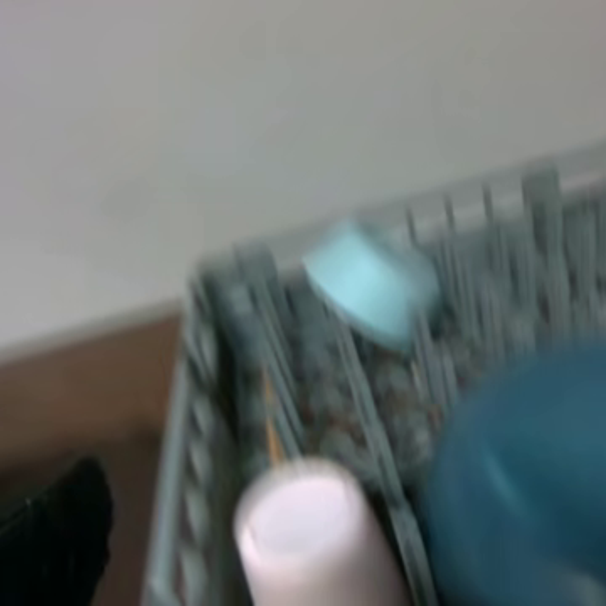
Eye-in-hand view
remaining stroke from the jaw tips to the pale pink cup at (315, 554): 0.082 metres
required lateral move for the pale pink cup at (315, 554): Left
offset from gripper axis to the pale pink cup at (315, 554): 0.021 metres to the left, 0.109 metres down
